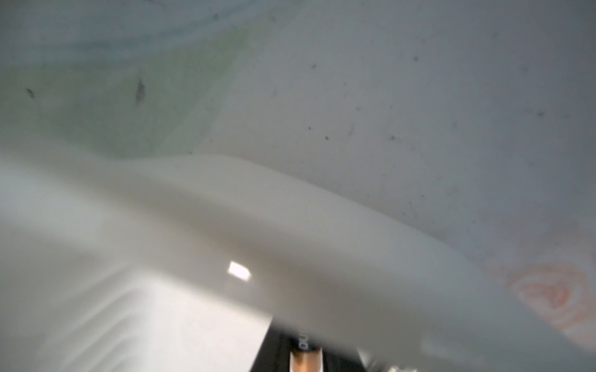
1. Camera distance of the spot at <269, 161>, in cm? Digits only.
8.2
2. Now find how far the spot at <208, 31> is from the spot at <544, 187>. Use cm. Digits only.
12.8
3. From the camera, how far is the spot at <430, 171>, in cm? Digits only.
7.6
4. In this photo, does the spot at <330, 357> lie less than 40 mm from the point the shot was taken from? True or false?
False.
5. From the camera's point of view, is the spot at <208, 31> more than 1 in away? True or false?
True.
